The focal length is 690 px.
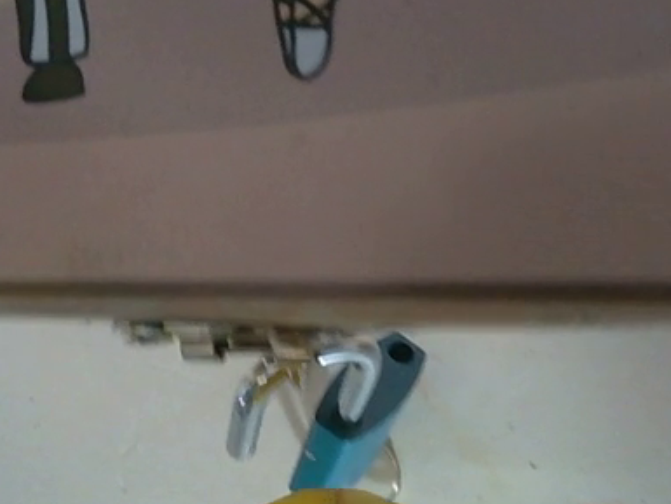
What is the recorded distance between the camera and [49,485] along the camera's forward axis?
0.160 metres

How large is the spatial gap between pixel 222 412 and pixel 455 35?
0.114 meters

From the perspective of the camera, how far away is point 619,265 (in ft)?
0.153

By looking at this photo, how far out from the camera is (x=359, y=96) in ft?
0.171

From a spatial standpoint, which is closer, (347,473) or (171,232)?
(171,232)

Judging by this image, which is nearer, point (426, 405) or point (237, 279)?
point (237, 279)

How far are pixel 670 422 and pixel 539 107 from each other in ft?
0.312

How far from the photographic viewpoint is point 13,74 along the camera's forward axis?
62mm

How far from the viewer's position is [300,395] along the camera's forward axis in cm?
14.2

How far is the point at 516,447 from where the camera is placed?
0.129 meters

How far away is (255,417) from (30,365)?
0.059m

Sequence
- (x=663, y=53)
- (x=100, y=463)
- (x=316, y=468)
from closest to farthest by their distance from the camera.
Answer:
(x=663, y=53) < (x=316, y=468) < (x=100, y=463)

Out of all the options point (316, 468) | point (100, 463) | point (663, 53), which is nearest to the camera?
point (663, 53)

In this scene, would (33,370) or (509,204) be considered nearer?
(509,204)

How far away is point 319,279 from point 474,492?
0.094m

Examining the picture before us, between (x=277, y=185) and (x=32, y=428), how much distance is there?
0.447ft

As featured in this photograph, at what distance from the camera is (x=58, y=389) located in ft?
0.523

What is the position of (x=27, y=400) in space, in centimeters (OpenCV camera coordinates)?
(-7.4, 3.6, 16.2)

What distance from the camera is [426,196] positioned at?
0.166 ft

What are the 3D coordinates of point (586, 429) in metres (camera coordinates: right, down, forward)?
(0.046, 0.033, 0.125)

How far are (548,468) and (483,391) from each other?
0.018 m

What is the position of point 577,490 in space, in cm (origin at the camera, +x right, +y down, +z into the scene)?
(4.5, 4.4, 12.5)

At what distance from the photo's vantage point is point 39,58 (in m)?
0.061
